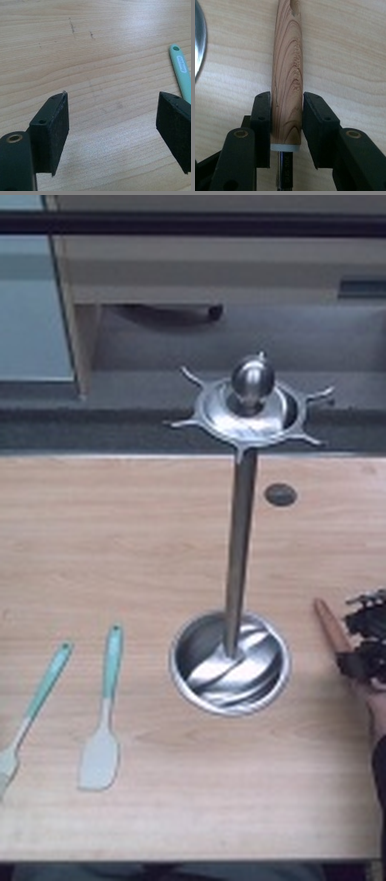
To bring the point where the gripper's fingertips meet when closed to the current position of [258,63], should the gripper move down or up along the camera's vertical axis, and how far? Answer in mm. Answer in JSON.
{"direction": "up", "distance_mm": 31}

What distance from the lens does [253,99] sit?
0.12 metres

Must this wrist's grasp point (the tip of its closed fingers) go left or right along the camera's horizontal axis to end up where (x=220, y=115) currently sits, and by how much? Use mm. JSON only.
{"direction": "left", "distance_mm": 47}

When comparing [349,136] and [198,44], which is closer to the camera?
[349,136]

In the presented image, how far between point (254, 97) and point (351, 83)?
7.3 centimetres

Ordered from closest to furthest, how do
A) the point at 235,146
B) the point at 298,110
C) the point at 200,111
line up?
the point at 235,146 < the point at 298,110 < the point at 200,111

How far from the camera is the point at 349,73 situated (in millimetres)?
136

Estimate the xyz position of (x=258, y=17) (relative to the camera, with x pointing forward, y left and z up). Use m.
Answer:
(0.138, 0.026, 0.063)

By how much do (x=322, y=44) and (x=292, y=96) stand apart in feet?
0.22

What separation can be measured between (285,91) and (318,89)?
4.6 centimetres

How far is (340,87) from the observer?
0.436 ft

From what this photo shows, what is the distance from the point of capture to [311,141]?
0.278 ft

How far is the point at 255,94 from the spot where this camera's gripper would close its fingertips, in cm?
2.8

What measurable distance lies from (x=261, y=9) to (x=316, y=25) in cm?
4.7

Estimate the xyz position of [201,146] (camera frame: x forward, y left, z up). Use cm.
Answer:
(11.6, 6.2, -3.6)

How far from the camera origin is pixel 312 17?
14.2 cm

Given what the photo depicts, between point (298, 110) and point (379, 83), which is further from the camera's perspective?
point (379, 83)

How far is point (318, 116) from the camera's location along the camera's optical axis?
7.9cm

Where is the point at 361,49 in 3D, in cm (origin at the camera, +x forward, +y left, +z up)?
(14.0, -5.5, 3.6)

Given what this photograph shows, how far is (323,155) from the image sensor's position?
78 millimetres

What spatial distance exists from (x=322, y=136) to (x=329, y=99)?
0.06 m

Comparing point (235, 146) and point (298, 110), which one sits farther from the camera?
point (298, 110)

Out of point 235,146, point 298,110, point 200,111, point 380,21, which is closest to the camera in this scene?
point 235,146

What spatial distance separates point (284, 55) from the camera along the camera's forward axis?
94 millimetres

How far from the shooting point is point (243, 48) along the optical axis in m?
0.13

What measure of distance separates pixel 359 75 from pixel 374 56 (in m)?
0.02

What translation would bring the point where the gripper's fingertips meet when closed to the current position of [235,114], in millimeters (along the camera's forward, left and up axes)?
(10, 37, -7)
